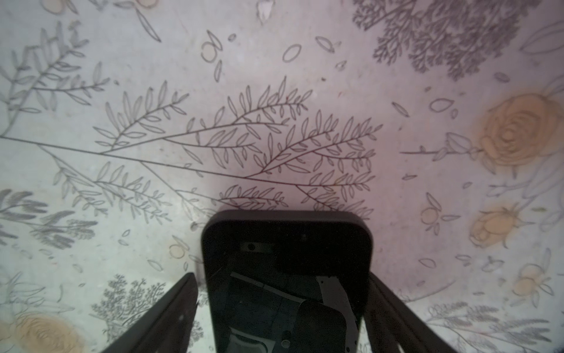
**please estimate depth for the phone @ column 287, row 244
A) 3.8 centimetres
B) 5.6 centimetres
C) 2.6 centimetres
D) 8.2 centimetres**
D)

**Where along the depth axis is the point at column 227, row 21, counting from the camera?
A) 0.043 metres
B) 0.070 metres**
B)

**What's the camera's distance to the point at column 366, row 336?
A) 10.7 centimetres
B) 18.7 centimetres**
A)

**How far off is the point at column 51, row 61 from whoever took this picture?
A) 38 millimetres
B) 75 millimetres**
B)

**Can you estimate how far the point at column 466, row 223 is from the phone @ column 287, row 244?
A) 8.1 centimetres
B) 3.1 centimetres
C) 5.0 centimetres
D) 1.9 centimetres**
A)

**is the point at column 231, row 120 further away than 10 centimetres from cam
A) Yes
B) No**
B)

